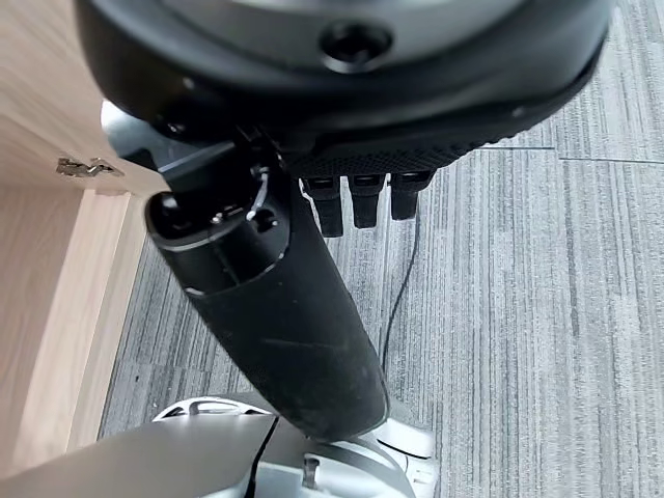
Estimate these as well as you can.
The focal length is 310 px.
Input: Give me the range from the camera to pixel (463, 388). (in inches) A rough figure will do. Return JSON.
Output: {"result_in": 20}
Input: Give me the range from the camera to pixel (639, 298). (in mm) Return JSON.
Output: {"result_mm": 508}
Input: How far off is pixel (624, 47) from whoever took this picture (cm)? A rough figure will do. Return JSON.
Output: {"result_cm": 63}
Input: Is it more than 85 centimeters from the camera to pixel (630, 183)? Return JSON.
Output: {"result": false}
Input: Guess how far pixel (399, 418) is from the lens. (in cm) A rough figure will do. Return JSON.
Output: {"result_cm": 27}
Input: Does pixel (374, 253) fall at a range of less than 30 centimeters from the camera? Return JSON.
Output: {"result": false}
